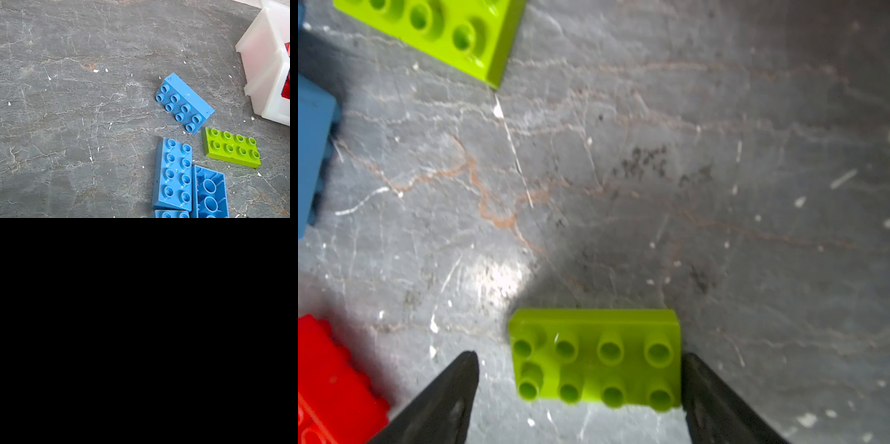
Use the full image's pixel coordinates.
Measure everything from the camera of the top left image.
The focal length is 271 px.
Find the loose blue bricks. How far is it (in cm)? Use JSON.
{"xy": [174, 177], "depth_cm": 25.6}
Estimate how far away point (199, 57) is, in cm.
41.4
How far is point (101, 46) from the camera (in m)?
0.37
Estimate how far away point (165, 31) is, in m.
0.43
